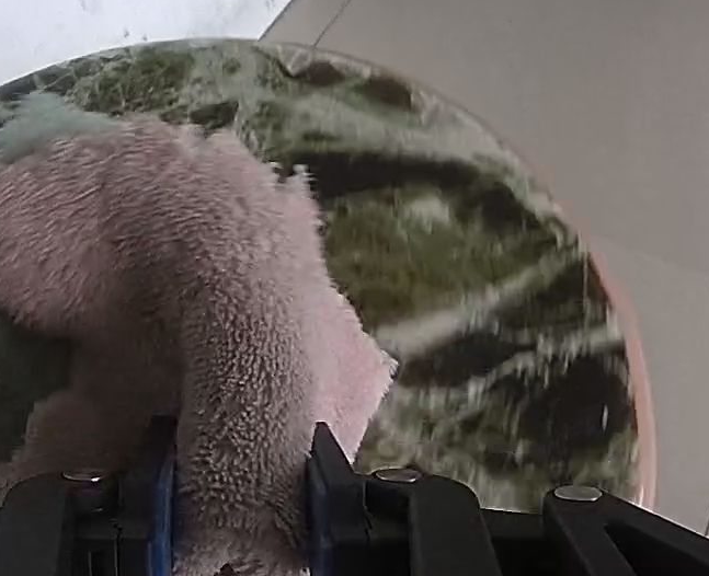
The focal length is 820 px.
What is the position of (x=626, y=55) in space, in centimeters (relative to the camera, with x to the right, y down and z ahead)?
(36.4, -29.8, 100.6)

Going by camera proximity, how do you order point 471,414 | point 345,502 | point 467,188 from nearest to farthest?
point 345,502
point 471,414
point 467,188

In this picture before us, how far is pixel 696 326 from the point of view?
2.625ft

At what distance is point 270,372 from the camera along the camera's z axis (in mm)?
132

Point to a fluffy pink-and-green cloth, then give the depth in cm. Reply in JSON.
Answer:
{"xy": [178, 278], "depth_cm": 14.0}

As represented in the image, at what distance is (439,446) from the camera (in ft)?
0.689

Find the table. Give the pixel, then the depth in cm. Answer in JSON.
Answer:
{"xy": [495, 299], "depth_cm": 23.2}

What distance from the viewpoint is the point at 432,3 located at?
42.25 inches

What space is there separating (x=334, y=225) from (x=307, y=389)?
12.1cm

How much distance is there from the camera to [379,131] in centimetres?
26.9

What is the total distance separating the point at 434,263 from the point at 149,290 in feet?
0.380

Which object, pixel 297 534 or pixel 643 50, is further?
pixel 643 50

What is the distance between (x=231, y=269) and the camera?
13.9cm

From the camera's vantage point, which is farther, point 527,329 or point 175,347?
point 527,329

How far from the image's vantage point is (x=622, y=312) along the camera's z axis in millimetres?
231

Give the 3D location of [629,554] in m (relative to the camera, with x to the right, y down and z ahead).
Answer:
(0.031, 0.030, 0.085)

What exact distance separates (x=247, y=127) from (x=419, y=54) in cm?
79.1

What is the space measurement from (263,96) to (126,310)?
0.512 ft

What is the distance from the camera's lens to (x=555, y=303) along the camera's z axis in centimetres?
23.1
